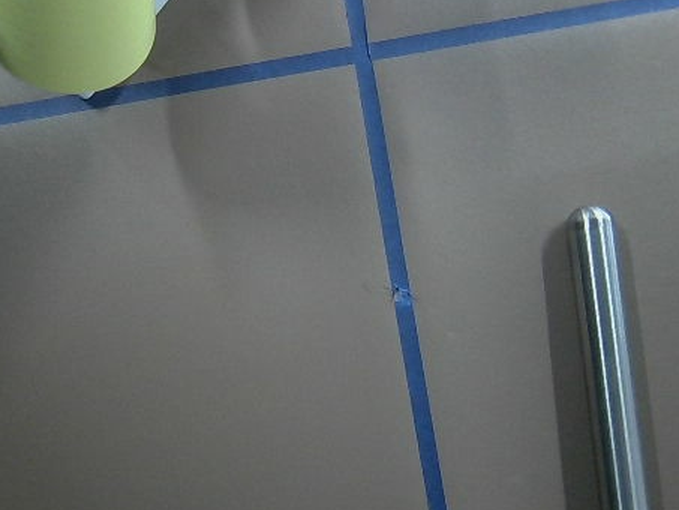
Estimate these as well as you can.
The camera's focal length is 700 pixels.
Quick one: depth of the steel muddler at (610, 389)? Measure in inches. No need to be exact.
15 inches
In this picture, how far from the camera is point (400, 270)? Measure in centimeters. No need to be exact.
39 centimeters
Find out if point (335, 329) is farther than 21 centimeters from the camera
Yes
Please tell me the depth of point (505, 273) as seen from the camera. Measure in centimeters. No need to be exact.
39 centimeters
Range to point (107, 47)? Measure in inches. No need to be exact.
11 inches
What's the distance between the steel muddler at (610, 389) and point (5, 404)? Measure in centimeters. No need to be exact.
33 centimeters
